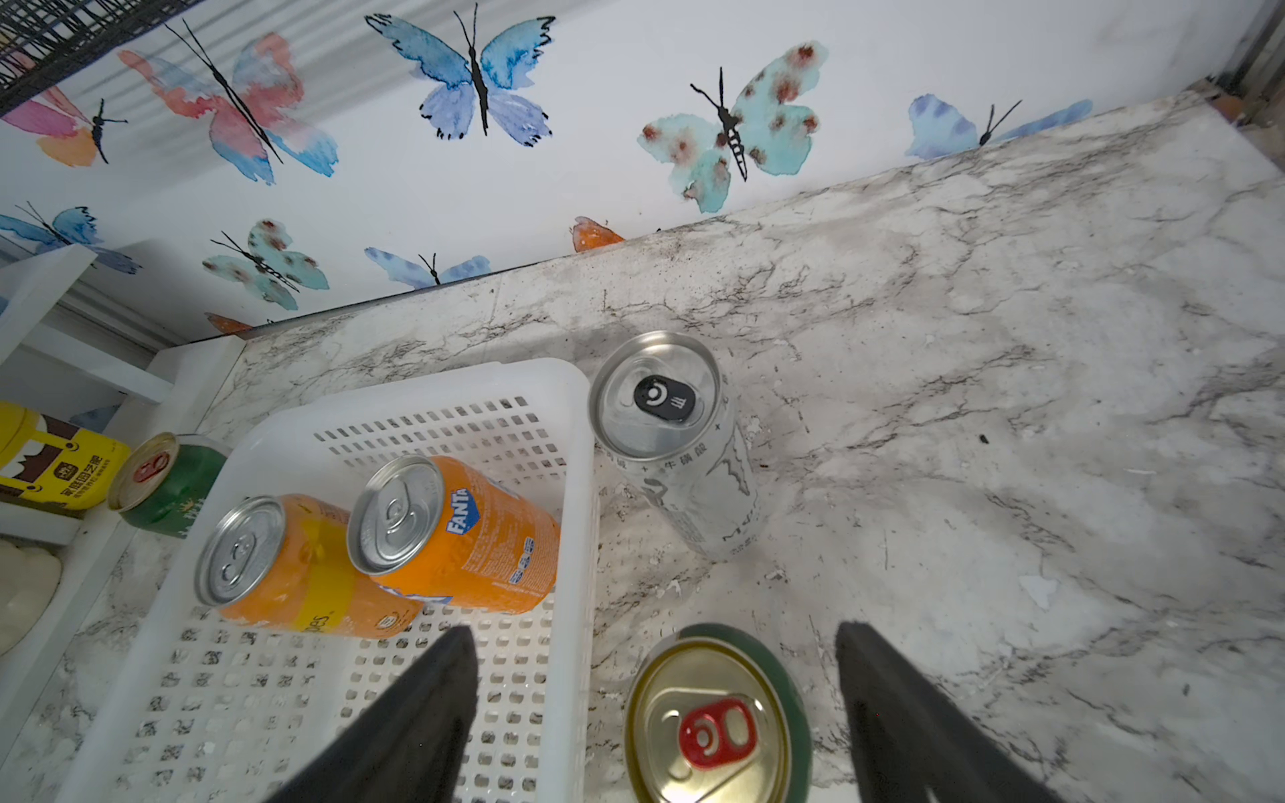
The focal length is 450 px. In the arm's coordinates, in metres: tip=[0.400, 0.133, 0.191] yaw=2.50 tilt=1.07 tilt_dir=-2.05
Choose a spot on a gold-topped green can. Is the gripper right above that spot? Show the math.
Gold-topped green can: pixel (158, 492)
Spot straight below the gripper: (708, 679)
Error right in the image ≈ -0.355 m
Error up in the image ≈ 0.101 m
Image right, in the arm's axes = (cos(yaw), sin(yaw)) = (cos(2.50), sin(2.50)) = (-0.801, 0.598)
Image up, in the arm's axes = (-sin(yaw), cos(yaw)) = (-0.598, -0.801)
Move = error right * image right + error up * image up = -0.355 * (-0.801, 0.598) + 0.101 * (-0.598, -0.801) = (0.224, -0.293) m
New position = tip + move = (0.400, 0.133) + (0.224, -0.293) = (0.624, -0.160) m
Distance to move = sqrt(0.224^2 + (-0.293)^2) = 0.369 m
Lined up (within 0.02 m)? 0.369 >= 0.02, so no
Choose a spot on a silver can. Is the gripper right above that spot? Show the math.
Silver can: pixel (662, 405)
Spot straight below the gripper: (708, 679)
Error right in the image ≈ -0.006 m
Error up in the image ≈ 0.082 m
Image right, in the arm's axes = (cos(yaw), sin(yaw)) = (cos(2.50), sin(2.50)) = (-0.801, 0.598)
Image up, in the arm's axes = (-sin(yaw), cos(yaw)) = (-0.598, -0.801)
Move = error right * image right + error up * image up = -0.006 * (-0.801, 0.598) + 0.082 * (-0.598, -0.801) = (-0.044, -0.069) m
New position = tip + move = (0.400, 0.133) + (-0.044, -0.069) = (0.356, 0.064) m
Distance to move = sqrt((-0.044)^2 + (-0.069)^2) = 0.082 m
Lined up (within 0.02 m)? 0.082 >= 0.02, so no
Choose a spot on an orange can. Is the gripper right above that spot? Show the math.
Orange can: pixel (452, 539)
Spot straight below the gripper: (708, 679)
Error right in the image ≈ -0.116 m
Error up in the image ≈ 0.054 m
Image right, in the arm's axes = (cos(yaw), sin(yaw)) = (cos(2.50), sin(2.50)) = (-0.801, 0.598)
Image up, in the arm's axes = (-sin(yaw), cos(yaw)) = (-0.598, -0.801)
Move = error right * image right + error up * image up = -0.116 * (-0.801, 0.598) + 0.054 * (-0.598, -0.801) = (0.061, -0.113) m
New position = tip + move = (0.400, 0.133) + (0.061, -0.113) = (0.461, 0.020) m
Distance to move = sqrt(0.061^2 + (-0.113)^2) = 0.128 m
Lined up (within 0.02 m)? 0.128 >= 0.02, so no
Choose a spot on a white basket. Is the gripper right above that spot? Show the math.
White basket: pixel (225, 706)
Spot straight below the gripper: (708, 679)
Error right in the image ≈ -0.289 m
Error up in the image ≈ -0.007 m
Image right, in the arm's axes = (cos(yaw), sin(yaw)) = (cos(2.50), sin(2.50)) = (-0.801, 0.598)
Image up, in the arm's axes = (-sin(yaw), cos(yaw)) = (-0.598, -0.801)
Move = error right * image right + error up * image up = -0.289 * (-0.801, 0.598) + (-0.007) * (-0.598, -0.801) = (0.236, -0.167) m
New position = tip + move = (0.400, 0.133) + (0.236, -0.167) = (0.636, -0.034) m
Distance to move = sqrt(0.236^2 + (-0.167)^2) = 0.289 m
Lined up (within 0.02 m)? 0.289 >= 0.02, so no
